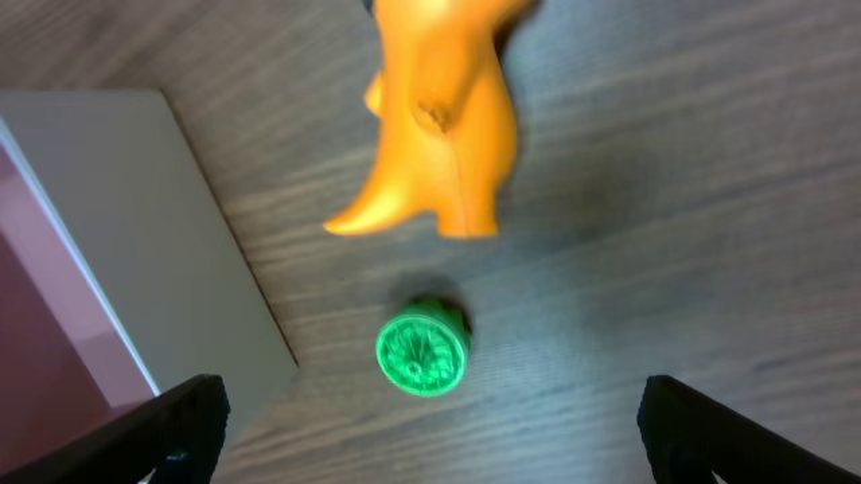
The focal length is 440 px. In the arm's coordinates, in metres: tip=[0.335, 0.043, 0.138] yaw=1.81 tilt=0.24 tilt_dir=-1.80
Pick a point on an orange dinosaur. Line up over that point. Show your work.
Orange dinosaur: at (437, 98)
Where the gripper would land: (486, 220)
Offset right in the picture ≈ -0.011 m
Offset up in the picture ≈ 0.062 m
Picture right, in the arm's axes = (cos(yaw), sin(yaw)) = (cos(1.81), sin(1.81)) = (-0.237, 0.972)
Picture up, in the arm's axes = (-sin(yaw), cos(yaw)) = (-0.972, -0.237)
Move = offset right × picture right + offset up × picture up = -0.011 × (-0.237, 0.972) + 0.062 × (-0.972, -0.237) = (-0.058, -0.025) m
New position = tip + move = (0.335, 0.043) + (-0.058, -0.025) = (0.277, 0.018) m
Distance to move = √((-0.058)² + (-0.025)²) = 0.063 m
Lined up before the move (within 0.02 m)? 0.063 ≥ 0.02, so no
